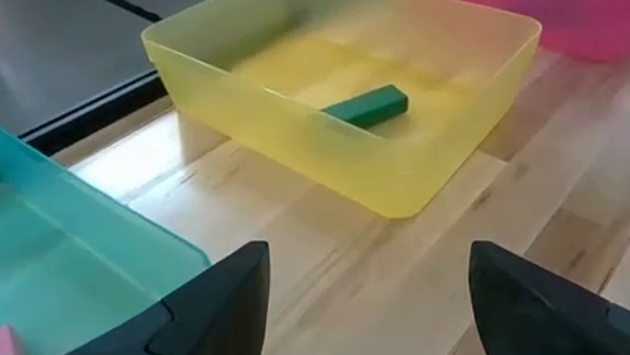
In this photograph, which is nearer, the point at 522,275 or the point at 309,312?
the point at 522,275

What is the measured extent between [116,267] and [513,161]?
0.269 meters

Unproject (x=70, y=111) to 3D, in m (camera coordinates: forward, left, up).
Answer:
(0.397, 0.198, 0.054)

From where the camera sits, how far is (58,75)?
2.457m

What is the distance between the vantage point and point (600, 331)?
6.4 centimetres

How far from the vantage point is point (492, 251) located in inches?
3.87

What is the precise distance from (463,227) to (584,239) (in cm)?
7.0

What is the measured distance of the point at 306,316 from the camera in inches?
10.23

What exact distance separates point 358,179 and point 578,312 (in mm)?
231

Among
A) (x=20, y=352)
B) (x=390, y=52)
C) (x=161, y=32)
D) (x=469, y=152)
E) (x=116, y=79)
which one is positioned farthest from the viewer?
(x=116, y=79)

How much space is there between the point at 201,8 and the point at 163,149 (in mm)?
130

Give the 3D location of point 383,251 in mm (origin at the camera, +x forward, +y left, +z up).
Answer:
(287, -41, -44)

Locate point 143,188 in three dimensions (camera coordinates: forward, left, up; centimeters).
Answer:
(34.7, 12.2, -0.8)

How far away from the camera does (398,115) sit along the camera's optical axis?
383mm

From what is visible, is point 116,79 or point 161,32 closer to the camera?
point 161,32

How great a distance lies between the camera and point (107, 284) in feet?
0.933

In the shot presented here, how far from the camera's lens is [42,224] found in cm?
32.3

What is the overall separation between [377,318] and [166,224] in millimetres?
152

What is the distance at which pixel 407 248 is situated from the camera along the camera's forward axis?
286 mm

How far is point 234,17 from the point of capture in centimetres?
44.5

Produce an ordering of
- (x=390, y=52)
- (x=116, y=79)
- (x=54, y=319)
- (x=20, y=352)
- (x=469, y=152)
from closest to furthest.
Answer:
(x=20, y=352), (x=54, y=319), (x=469, y=152), (x=390, y=52), (x=116, y=79)

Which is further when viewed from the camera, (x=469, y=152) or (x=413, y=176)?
(x=469, y=152)

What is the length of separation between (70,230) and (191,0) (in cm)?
297.4
